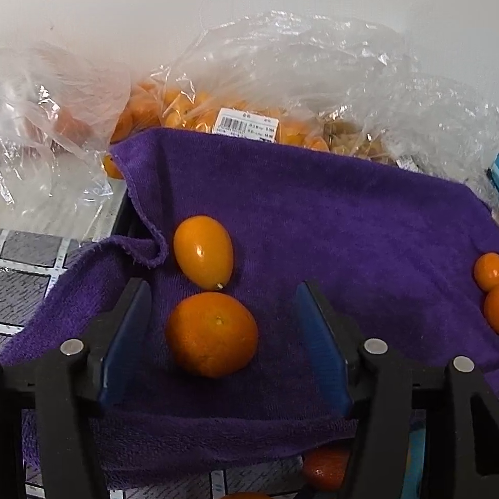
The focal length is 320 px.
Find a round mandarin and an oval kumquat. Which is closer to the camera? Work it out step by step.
Round mandarin: at (211, 333), depth ≈ 12.0 cm
Oval kumquat: at (203, 251), depth ≈ 16.0 cm
Compare the depths: 12.0 < 16.0
Closer: round mandarin
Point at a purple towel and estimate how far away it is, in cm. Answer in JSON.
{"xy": [331, 218], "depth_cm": 24.0}
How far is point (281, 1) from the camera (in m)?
0.31
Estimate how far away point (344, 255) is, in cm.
20.8
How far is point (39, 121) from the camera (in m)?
0.20
